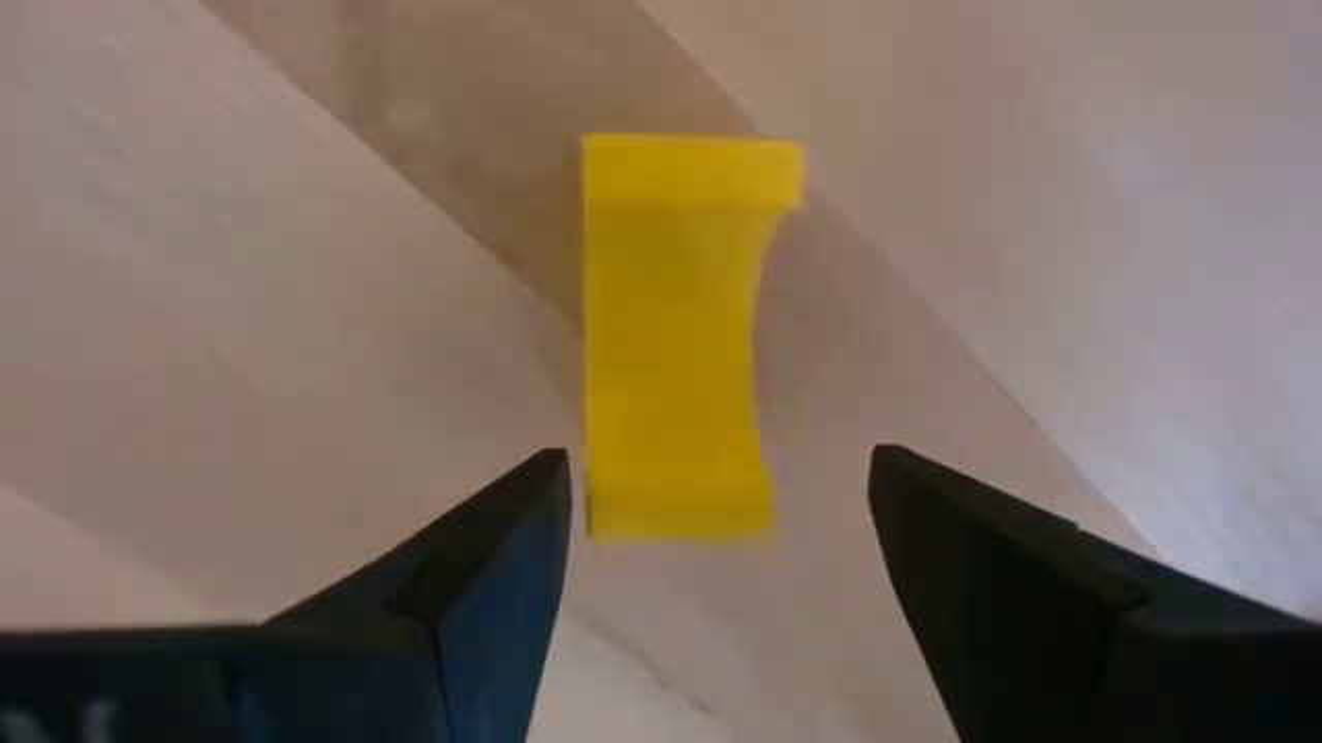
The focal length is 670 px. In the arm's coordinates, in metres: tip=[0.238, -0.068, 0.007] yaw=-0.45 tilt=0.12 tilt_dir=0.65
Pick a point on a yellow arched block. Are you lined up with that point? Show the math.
Yellow arched block: pixel (672, 329)
Where the gripper would land: (723, 481)
Gap right in the image ≈ -0.009 m
Gap up in the image ≈ 0.025 m
Image right, in the arm's axes = (cos(yaw), sin(yaw)) = (cos(-0.45), sin(-0.45)) = (0.900, -0.435)
Image up, in the arm's axes = (-sin(yaw), cos(yaw)) = (0.435, 0.900)
Move = gap right × image right + gap up × image up = -0.009 × (0.900, -0.435) + 0.025 × (0.435, 0.900) = (0.003, 0.026) m
Goal = tip + move = (0.238, -0.068) + (0.003, 0.026) = (0.241, -0.042) m
Distance to move = √(0.003² + 0.026²) = 0.026 m
Lined up (within 0.02 m)? 0.026 ≥ 0.02, so no
